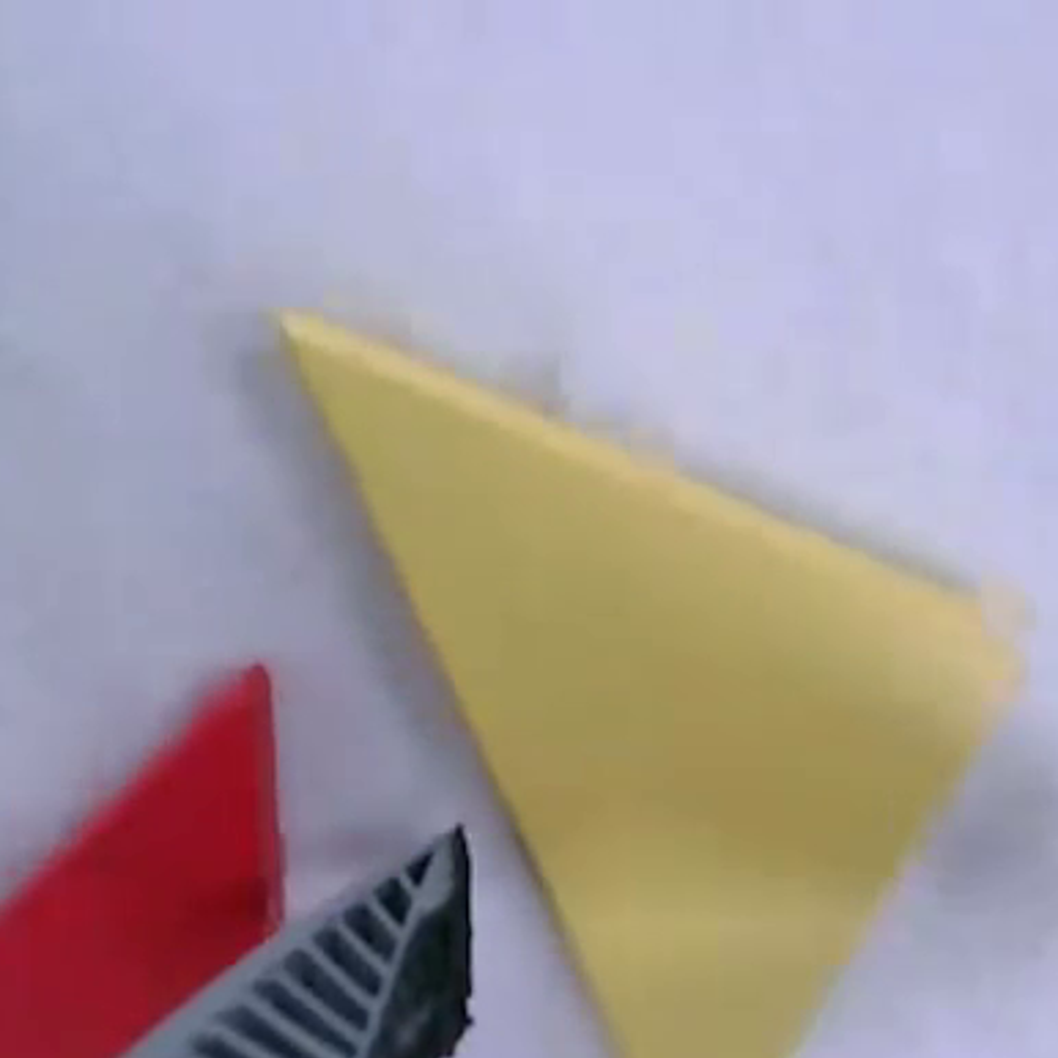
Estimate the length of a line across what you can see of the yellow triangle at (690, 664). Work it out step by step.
Real size ≈ 4.1 cm
Edges: (482, 762), (902, 565)
Size in pixels = √((902 − 482)² + (762 − 565)²) = 464 px
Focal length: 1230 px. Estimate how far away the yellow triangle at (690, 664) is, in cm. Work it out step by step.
Depth = focal length × real size ÷ size in pixels = 1230 × 4.1 ÷ 464 = 10.9 cm
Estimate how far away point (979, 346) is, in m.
0.10
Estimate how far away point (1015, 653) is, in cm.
11.3
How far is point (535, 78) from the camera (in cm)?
9.6
